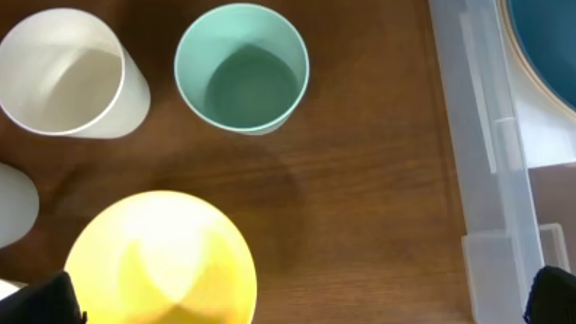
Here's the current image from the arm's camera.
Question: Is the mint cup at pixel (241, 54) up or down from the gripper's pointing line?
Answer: To aim directly at the mint cup at pixel (241, 54), the end effector must shift, in its own frame, down.

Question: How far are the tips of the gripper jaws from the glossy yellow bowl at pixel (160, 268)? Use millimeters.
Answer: I'd put it at 267 millimeters.

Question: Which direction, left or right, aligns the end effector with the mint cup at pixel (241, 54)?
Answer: Left, I think.

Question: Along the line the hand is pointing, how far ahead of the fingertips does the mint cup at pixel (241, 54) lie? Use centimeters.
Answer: 26.2 centimeters along the approach axis.

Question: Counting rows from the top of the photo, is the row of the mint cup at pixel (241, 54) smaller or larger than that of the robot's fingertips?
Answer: The row number is smaller for the mint cup at pixel (241, 54).

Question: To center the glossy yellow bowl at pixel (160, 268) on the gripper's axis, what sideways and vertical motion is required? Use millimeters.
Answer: You'd move 105 millimeters to the left and 162 millimeters down.

